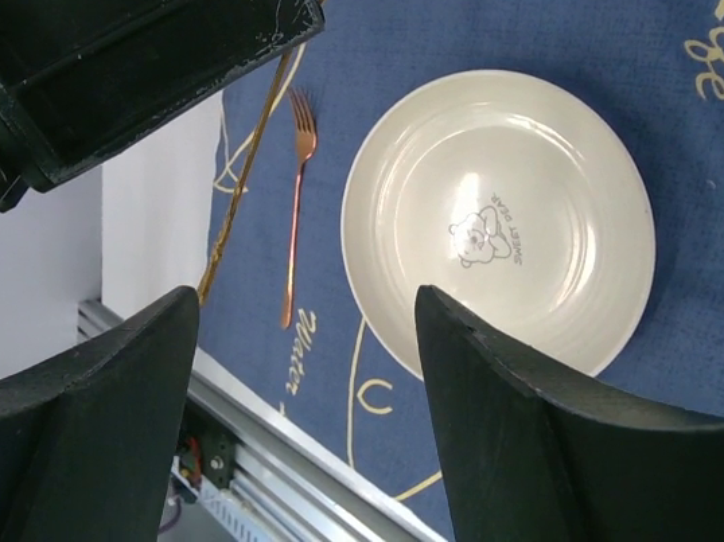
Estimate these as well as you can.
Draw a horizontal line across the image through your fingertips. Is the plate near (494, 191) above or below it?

above

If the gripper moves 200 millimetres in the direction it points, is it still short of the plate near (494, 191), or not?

no

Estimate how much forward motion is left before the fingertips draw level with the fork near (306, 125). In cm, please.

26.2

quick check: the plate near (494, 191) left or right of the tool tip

right

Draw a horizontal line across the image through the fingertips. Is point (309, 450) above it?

no

